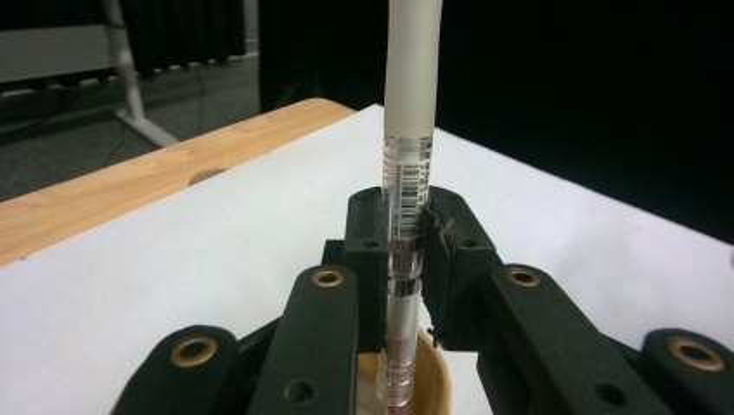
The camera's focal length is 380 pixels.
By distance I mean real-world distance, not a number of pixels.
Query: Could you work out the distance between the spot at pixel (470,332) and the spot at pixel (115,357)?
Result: about 7.5 in
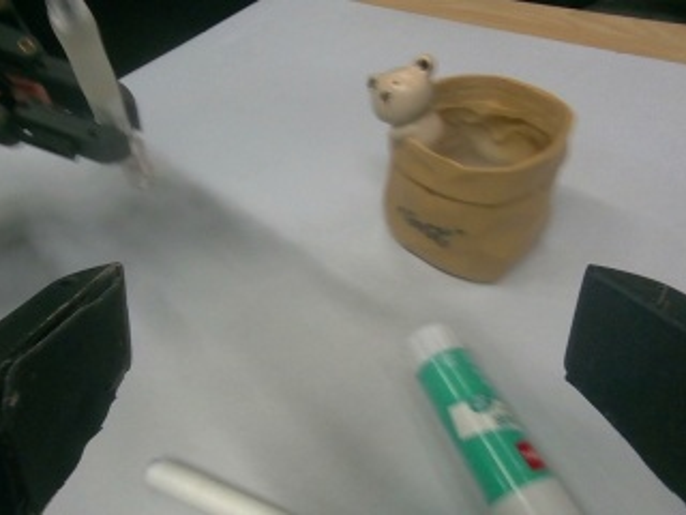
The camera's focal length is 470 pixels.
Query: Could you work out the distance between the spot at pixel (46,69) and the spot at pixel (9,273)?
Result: about 7.8 in
